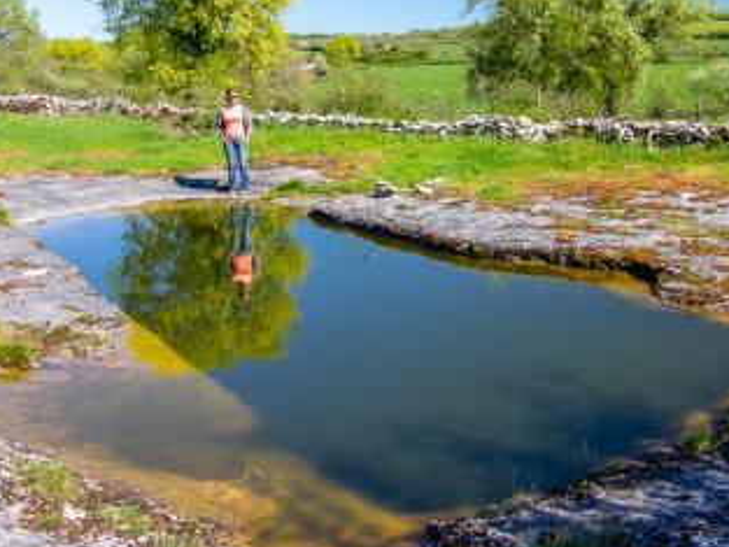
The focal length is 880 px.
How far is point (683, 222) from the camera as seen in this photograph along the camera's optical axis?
1422 cm

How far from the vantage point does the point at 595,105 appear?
105 feet

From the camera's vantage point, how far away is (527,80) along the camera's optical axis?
3656cm

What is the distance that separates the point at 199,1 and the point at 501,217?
2299 centimetres

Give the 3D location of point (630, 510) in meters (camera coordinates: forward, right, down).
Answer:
(5.32, 1.66, 1.49)

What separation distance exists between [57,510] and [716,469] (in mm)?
4357

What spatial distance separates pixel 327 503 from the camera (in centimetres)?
632

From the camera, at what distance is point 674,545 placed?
4747 millimetres

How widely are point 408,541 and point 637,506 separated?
4.88ft

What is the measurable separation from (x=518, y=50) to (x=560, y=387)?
30.1 m

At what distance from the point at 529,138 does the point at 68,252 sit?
45.5ft

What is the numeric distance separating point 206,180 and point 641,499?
16.9 meters

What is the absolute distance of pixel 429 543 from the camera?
5576 millimetres

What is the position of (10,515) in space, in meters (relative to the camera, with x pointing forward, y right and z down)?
(5.74, -2.16, 1.50)

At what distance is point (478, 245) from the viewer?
13.7m

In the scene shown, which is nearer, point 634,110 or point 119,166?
point 119,166

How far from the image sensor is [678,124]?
888 inches

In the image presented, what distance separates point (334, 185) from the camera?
19548 millimetres

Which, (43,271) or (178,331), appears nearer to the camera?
(178,331)

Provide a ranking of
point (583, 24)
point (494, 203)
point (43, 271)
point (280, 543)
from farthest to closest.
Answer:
point (583, 24) → point (494, 203) → point (43, 271) → point (280, 543)

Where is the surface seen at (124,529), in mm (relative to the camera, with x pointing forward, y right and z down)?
(5588, -1449, 1570)

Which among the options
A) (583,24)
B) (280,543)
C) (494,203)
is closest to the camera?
(280,543)
